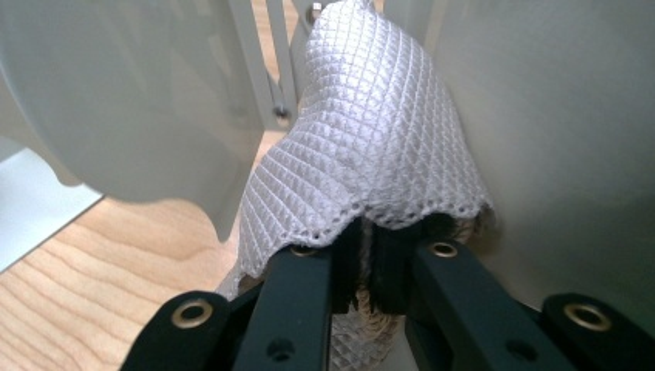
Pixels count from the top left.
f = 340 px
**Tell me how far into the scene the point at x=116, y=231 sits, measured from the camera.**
7.6 inches

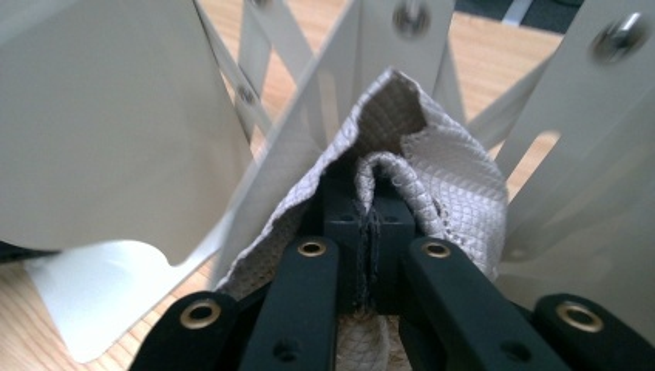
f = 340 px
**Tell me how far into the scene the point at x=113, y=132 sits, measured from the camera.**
4.6 inches

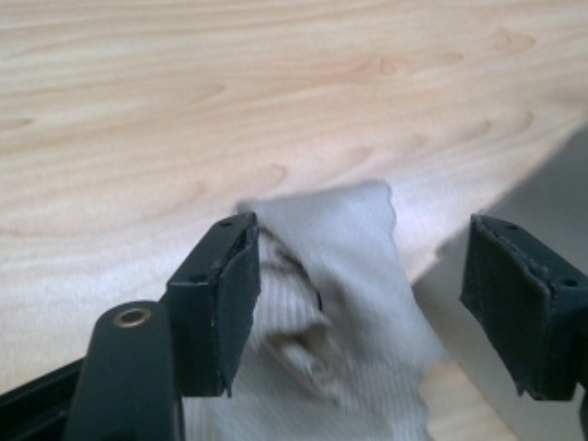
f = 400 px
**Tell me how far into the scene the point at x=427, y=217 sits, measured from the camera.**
8.1 inches

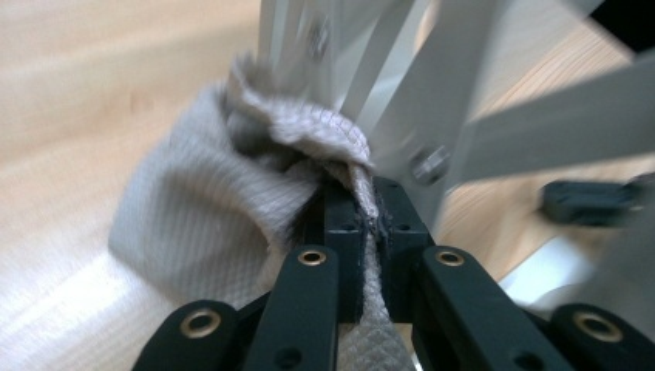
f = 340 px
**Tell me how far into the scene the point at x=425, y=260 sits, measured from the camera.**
2.8 inches

